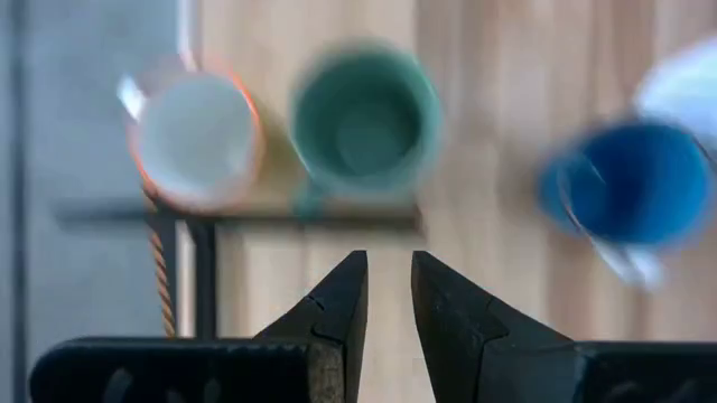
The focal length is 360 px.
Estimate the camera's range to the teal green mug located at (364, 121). 30.3 cm
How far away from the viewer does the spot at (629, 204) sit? 27.7 cm
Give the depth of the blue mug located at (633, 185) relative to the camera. 28.0 cm
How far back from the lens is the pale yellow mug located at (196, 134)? 22.0 cm
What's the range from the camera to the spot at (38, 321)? 141.6 cm
